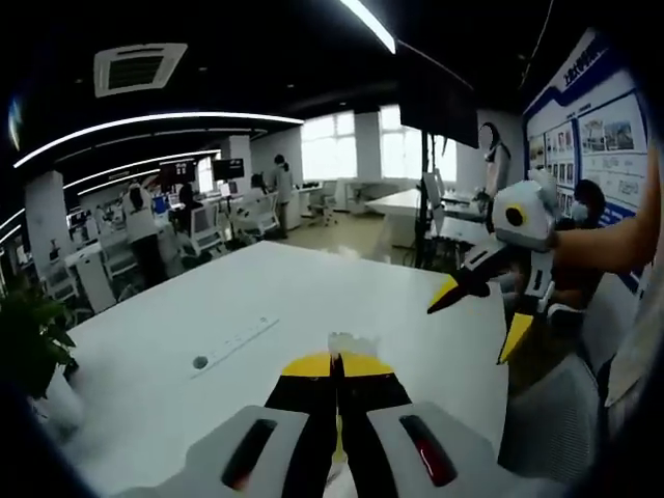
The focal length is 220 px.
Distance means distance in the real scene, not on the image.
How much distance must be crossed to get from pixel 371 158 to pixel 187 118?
4.413 meters

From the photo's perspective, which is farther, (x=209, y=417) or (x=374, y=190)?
(x=374, y=190)

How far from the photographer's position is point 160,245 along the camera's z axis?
215.7cm

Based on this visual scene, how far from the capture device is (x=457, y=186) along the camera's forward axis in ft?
12.459

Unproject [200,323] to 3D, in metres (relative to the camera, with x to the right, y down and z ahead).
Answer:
(-0.390, 0.213, 0.522)

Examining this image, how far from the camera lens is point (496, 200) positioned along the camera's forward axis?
0.186 metres

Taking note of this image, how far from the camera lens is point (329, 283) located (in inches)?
28.58

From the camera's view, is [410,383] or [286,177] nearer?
[410,383]

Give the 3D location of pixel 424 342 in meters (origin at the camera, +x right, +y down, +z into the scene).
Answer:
(0.199, 0.210, 0.435)

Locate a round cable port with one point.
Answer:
(200,362)

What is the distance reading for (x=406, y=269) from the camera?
789 mm

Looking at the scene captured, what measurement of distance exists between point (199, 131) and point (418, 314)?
20.056 ft

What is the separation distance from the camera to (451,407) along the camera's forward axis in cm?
26.7

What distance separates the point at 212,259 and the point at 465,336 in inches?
117.85

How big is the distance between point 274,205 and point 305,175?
9.645ft

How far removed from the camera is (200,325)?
1.684 feet

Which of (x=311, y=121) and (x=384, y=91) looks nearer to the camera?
(x=384, y=91)

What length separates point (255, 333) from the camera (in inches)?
19.57
